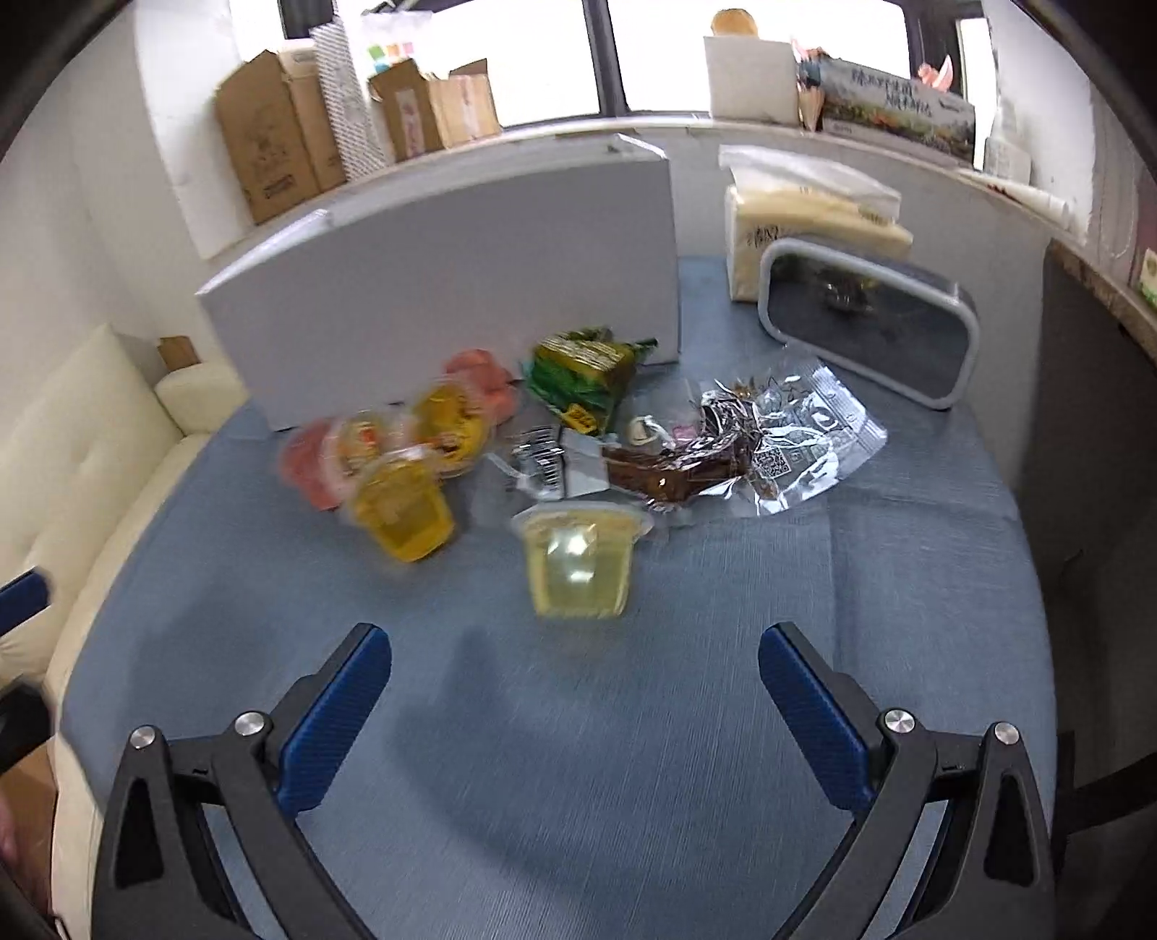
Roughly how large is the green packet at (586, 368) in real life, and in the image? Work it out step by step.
Actual span ≈ 4.8 cm
Edge pixels: (542, 342), (625, 391)
Span in the image = √((625 - 542)² + (391 - 342)²) = 96 px
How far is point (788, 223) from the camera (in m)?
0.225
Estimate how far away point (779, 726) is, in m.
0.115
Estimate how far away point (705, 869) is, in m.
0.091
